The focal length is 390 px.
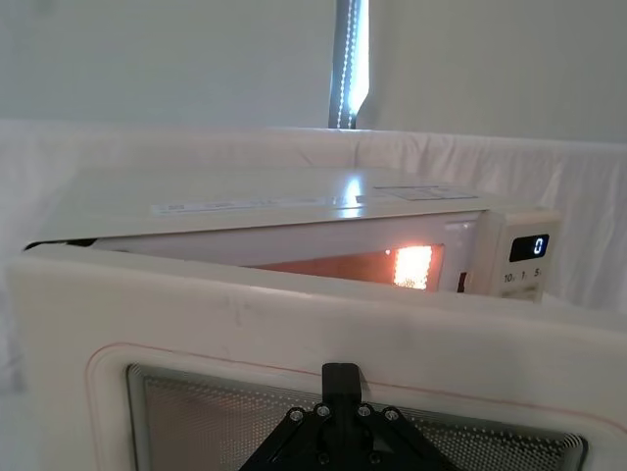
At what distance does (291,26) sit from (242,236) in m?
0.64

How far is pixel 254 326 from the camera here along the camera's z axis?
0.576 ft

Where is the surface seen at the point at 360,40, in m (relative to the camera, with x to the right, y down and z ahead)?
(0.089, -0.399, 0.792)

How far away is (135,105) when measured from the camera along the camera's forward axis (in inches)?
27.42

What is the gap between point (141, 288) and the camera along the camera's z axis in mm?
177

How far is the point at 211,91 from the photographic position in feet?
2.42

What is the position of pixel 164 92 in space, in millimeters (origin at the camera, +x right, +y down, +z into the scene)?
(-280, -262, 708)

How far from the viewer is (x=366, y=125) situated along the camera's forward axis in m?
0.87

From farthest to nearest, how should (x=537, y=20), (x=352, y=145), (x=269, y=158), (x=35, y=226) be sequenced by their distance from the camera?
(x=537, y=20) > (x=352, y=145) > (x=269, y=158) > (x=35, y=226)

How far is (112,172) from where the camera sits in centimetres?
42.9

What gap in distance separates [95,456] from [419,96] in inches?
34.49

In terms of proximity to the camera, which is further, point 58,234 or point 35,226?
point 35,226

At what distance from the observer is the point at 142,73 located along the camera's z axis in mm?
685

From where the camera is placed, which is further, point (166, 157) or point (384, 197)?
point (166, 157)

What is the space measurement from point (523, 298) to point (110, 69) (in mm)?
719

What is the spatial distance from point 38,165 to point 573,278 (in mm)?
1142

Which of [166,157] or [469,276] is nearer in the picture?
[469,276]

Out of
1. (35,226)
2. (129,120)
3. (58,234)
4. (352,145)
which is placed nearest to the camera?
(58,234)

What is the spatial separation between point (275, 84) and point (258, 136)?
0.28 meters

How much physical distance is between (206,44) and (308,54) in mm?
200

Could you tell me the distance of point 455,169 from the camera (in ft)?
2.37

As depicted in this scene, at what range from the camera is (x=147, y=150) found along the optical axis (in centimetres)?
48.8

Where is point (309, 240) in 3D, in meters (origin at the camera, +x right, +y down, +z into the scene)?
(-0.005, 0.004, 0.281)
